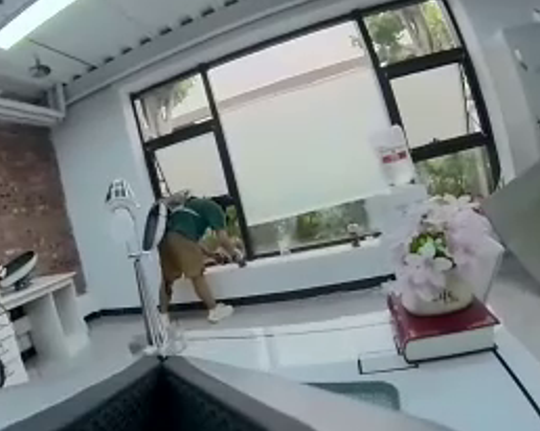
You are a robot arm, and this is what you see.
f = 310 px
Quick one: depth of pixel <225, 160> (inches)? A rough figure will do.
131
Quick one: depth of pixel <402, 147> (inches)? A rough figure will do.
101
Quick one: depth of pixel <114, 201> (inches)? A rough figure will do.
22
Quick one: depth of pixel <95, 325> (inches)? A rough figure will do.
121
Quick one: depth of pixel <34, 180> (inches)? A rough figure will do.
112
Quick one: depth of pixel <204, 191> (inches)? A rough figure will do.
135
